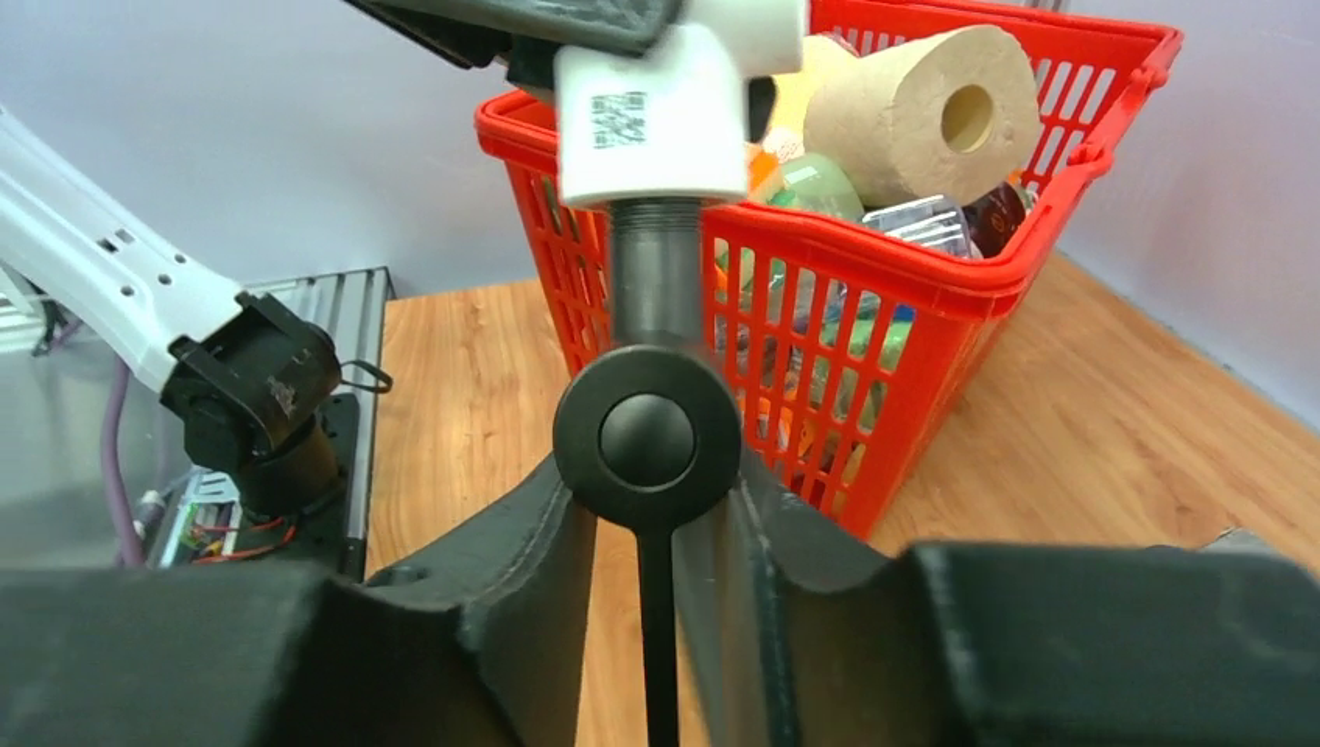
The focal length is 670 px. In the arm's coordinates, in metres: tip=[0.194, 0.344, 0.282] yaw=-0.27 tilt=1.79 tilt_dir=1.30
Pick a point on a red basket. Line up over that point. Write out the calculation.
Red basket: pixel (841, 450)
Spot straight below the gripper: (626, 450)
Offset right in the picture ≈ 0.110 m
Offset up in the picture ≈ 0.162 m
Picture right, in the arm's axes = (cos(yaw), sin(yaw)) = (cos(-0.27), sin(-0.27)) = (0.964, -0.267)
Picture up, in the arm's axes = (-sin(yaw), cos(yaw)) = (0.267, 0.964)
Move = offset right × picture right + offset up × picture up = 0.110 × (0.964, -0.267) + 0.162 × (0.267, 0.964) = (0.149, 0.127) m
Target = tip + move = (0.194, 0.344) + (0.149, 0.127) = (0.343, 0.471) m
Length of the move = √(0.149² + 0.127²) = 0.196 m
Lined up before moving (within 0.02 m)? 0.196 ≥ 0.02, so no
